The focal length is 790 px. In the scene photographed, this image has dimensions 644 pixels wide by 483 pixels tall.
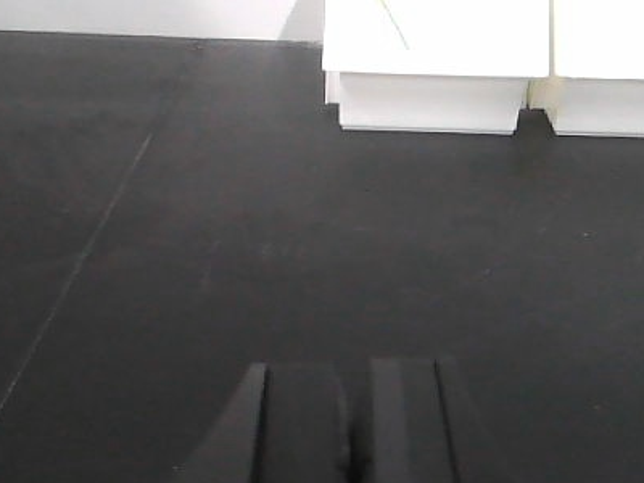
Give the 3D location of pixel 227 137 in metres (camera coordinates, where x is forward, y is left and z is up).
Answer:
(0.561, 0.066, 0.073)

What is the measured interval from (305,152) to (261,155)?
3.0 cm

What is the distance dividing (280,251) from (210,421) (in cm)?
12.8

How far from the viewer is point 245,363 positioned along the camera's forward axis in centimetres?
36.1

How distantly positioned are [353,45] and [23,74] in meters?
0.290

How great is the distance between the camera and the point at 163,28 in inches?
29.91

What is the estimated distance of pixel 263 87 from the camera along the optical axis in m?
0.644

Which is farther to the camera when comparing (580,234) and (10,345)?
(580,234)

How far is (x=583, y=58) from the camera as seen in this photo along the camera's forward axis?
528 millimetres

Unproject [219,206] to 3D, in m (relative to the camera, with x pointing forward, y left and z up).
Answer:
(0.479, 0.061, 0.021)

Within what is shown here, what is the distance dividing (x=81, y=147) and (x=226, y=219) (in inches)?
5.64

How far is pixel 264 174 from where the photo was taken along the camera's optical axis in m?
0.514

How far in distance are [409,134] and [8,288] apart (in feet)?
0.954

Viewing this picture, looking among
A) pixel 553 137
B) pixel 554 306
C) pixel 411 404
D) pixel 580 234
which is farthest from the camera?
pixel 553 137

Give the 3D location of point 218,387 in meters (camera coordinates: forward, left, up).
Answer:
(0.347, 0.044, -0.063)

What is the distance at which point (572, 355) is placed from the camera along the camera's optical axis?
0.370m

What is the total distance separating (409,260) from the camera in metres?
0.433

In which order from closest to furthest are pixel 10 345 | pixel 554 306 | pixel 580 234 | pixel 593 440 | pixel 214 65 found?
pixel 593 440, pixel 10 345, pixel 554 306, pixel 580 234, pixel 214 65

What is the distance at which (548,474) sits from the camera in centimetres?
31.0

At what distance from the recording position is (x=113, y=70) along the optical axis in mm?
673

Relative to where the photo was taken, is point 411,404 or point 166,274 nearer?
point 411,404

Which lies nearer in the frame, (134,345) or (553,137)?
(134,345)

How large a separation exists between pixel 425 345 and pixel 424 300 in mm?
35
